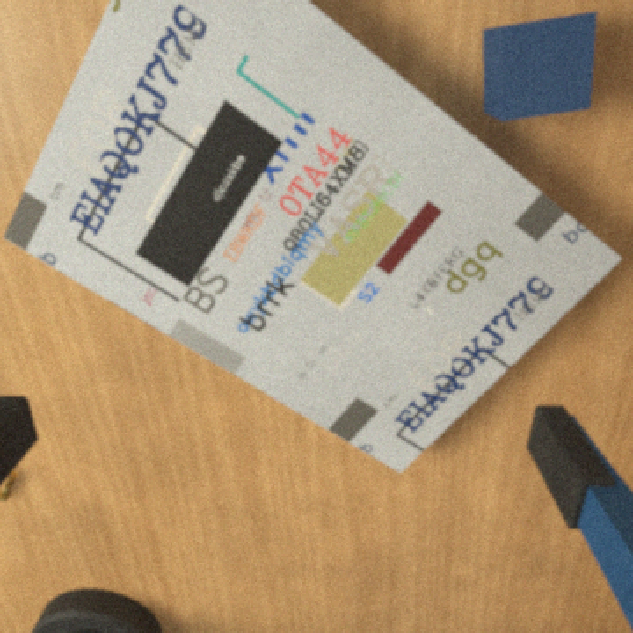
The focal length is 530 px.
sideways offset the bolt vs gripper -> Something like 19.4 centimetres left.
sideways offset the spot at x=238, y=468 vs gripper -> Something like 4.8 centimetres left.
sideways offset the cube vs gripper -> Something like 8.6 centimetres right.
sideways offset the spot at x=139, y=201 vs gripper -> Something like 7.3 centimetres left.
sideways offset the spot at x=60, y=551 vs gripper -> Something like 17.6 centimetres left.
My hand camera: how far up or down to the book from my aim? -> Go 1.3 centimetres up.
